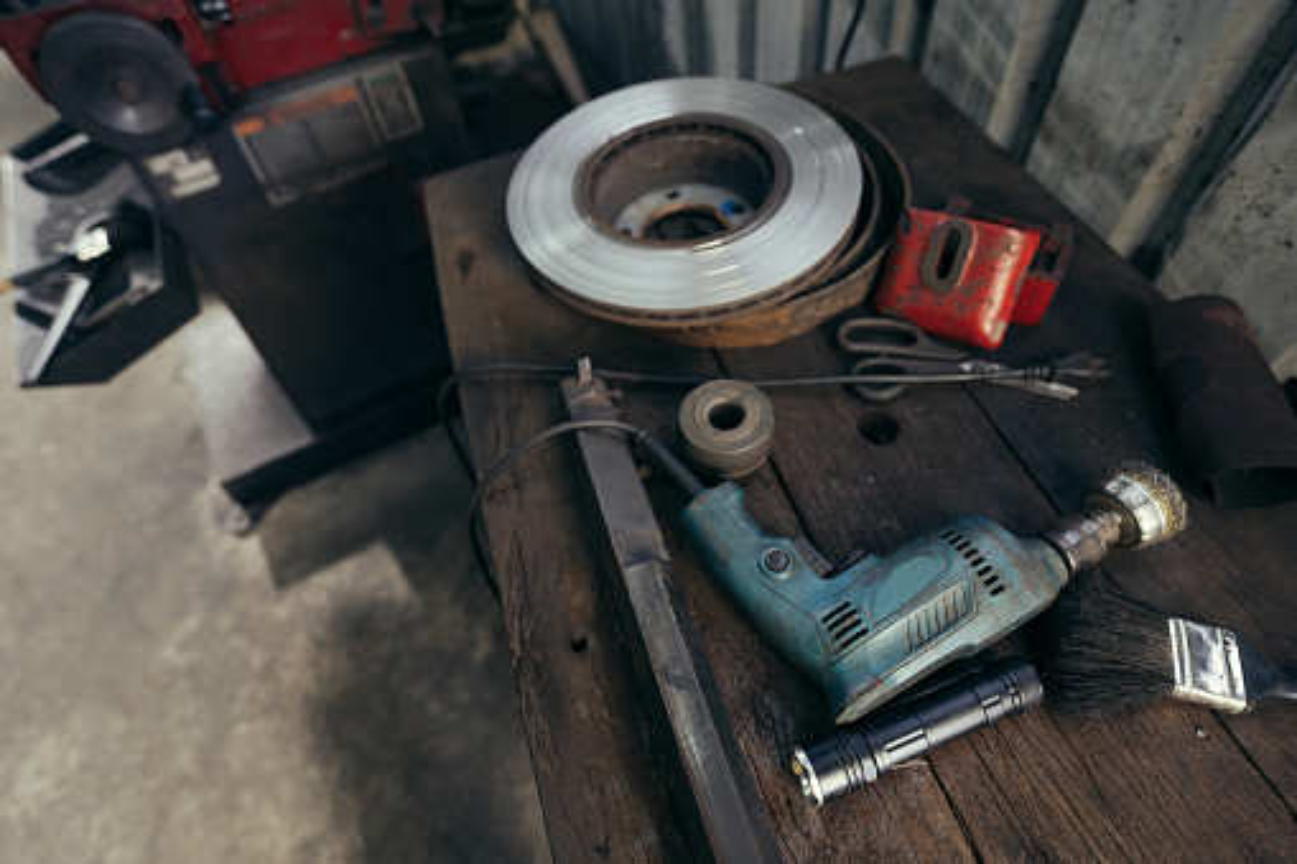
Question: What gripper opening do I need for the electric drill?
Answer: 7.6 cm

Question: Estimate the actual length of the scissors at (x=938, y=363).
Answer: 19.8 cm

Question: Can the hand, opened 3 cm, get around the metal bushing? Return a boolean.
Answer: false

Question: How wide must the gripper open to fit around the red machine housing at (x=972, y=273)?
Answer: 13.6 cm

Question: Where along the depth axis is the metal bushing, counting from the camera?
Answer: 60.6 cm

